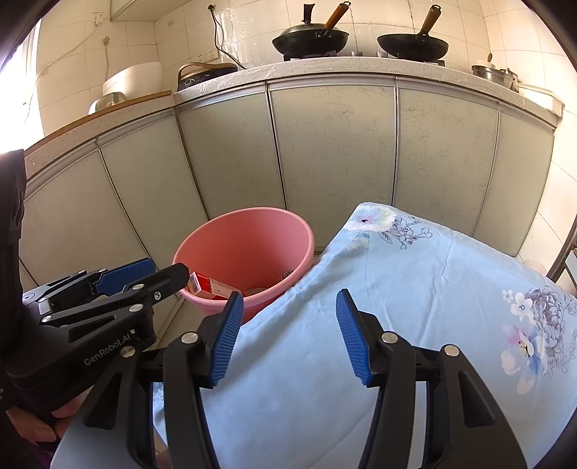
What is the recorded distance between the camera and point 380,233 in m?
0.32

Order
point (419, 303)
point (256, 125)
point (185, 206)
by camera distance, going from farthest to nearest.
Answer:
point (185, 206), point (256, 125), point (419, 303)

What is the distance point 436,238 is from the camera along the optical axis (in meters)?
0.29

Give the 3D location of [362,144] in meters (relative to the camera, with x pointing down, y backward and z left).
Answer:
(-0.293, -0.628, -0.230)

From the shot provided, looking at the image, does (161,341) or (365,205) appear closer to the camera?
(365,205)

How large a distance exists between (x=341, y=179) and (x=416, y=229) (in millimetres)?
456

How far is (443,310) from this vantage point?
20.7cm

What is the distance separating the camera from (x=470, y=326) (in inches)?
7.07

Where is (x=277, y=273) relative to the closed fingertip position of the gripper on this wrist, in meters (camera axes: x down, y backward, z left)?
(0.040, -0.343, 0.026)

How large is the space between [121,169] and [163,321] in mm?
573

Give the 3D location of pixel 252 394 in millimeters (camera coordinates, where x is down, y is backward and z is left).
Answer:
(148, -171, 35)

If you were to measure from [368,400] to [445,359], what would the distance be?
142mm

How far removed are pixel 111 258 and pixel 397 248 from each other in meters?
0.71

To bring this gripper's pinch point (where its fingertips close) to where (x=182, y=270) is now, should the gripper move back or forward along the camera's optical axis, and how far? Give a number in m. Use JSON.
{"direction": "forward", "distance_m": 0.028}

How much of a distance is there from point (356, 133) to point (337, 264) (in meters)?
0.51

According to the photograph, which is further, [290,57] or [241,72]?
[290,57]

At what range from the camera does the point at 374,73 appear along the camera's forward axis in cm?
47.2

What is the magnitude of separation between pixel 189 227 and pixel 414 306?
2.813 ft

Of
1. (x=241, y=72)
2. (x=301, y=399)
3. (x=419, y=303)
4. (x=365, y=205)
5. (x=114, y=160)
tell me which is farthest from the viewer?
(x=241, y=72)

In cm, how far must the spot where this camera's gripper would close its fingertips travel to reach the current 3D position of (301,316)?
12.0

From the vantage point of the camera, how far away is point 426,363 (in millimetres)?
61

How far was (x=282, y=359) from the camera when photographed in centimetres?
19.9

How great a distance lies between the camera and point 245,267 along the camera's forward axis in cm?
47.1

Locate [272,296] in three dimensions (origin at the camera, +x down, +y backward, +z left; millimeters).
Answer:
(69, -255, 20)

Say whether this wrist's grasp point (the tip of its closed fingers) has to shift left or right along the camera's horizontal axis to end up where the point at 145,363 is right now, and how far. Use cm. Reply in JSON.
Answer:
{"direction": "left", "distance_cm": 5.4}

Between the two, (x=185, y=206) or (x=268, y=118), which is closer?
(x=268, y=118)

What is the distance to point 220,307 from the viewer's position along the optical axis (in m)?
0.24
